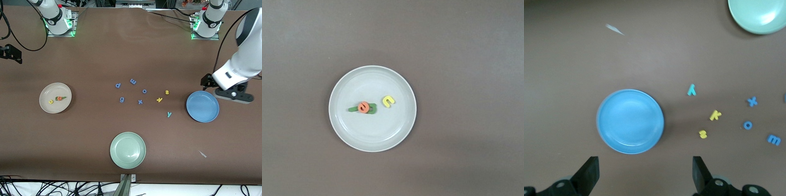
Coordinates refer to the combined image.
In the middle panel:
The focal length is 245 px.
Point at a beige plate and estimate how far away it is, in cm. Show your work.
Position in the image: (366, 133)
Endpoints: (328, 109), (416, 109)
Span in the image = 416 − 328 = 88 px
True span ≈ 20.0 cm
Depth = focal length × true span / span in the image = 245 × 20.0 / 88 = 55.7 cm
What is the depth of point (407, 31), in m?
0.541
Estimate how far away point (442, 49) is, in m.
0.548
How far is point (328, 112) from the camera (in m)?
0.583
